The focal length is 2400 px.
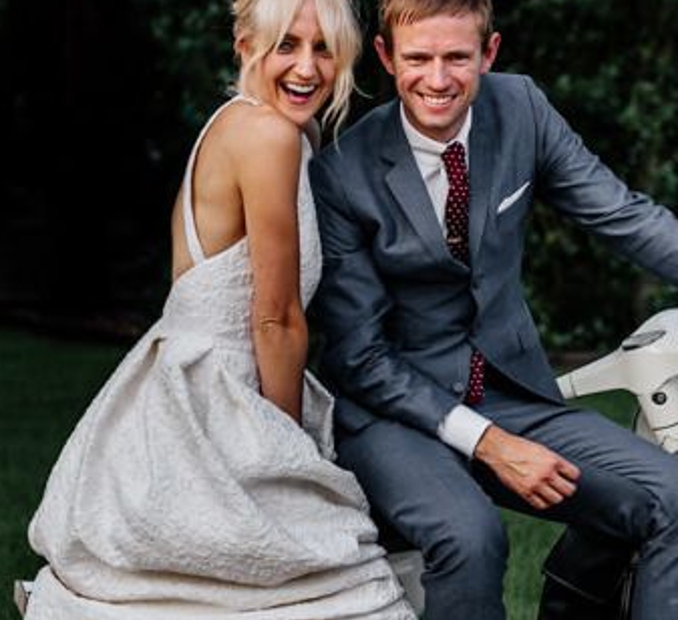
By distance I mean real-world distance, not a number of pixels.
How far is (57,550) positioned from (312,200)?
28.3 inches

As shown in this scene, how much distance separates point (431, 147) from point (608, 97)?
34.5 feet

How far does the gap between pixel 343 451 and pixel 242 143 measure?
22.3 inches

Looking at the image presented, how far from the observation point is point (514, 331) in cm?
421

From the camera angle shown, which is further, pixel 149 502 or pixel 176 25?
pixel 176 25

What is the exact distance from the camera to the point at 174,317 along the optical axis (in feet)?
12.8

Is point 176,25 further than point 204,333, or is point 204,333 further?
point 176,25

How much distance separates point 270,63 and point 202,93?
440 inches

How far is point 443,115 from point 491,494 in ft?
2.21

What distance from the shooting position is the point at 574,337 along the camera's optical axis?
1497cm

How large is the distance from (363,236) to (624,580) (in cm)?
75

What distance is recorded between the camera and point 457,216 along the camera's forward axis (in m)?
4.17

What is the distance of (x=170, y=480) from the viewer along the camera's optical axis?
3789 millimetres

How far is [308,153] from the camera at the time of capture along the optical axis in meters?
4.05

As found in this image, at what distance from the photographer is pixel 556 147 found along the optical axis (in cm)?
433

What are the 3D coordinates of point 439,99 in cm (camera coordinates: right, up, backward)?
(17, 36, -410)

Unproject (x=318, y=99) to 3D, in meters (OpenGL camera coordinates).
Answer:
(-0.03, 0.35, -4.00)

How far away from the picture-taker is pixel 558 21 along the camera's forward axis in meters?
14.6

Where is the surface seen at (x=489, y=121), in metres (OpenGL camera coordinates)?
(0.27, 0.33, -4.23)

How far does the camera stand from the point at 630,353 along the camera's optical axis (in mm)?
4187
